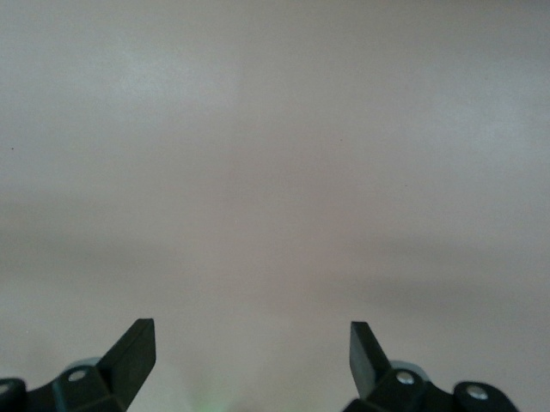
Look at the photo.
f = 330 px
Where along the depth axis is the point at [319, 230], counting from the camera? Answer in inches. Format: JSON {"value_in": 22}
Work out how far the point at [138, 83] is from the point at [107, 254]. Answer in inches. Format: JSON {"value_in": 12}
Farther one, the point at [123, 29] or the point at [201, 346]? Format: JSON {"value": "point at [201, 346]"}
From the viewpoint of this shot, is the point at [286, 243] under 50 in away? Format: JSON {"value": true}
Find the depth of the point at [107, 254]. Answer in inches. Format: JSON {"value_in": 23}
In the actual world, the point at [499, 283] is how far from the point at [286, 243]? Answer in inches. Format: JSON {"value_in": 15}
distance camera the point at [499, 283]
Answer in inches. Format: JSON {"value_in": 22}
